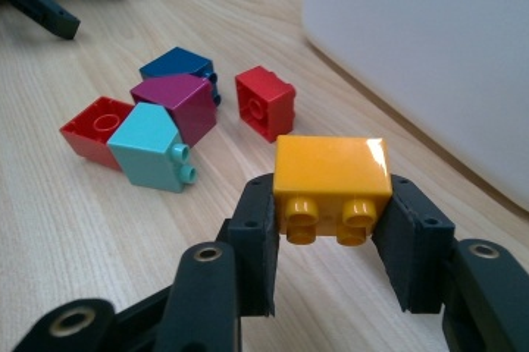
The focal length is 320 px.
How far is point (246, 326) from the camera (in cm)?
12.9
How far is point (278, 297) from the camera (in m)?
0.14
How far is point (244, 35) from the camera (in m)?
0.27
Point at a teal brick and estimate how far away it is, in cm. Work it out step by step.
Position in the image: (149, 148)
Edges: (128, 114), (175, 191)
Apparent size = √((175 − 128)² + (191 − 114)²) = 90 px
Real size ≈ 4.4 cm
Depth = focal length × real size ÷ apparent size = 320 × 4.4 ÷ 90 = 15.6 cm
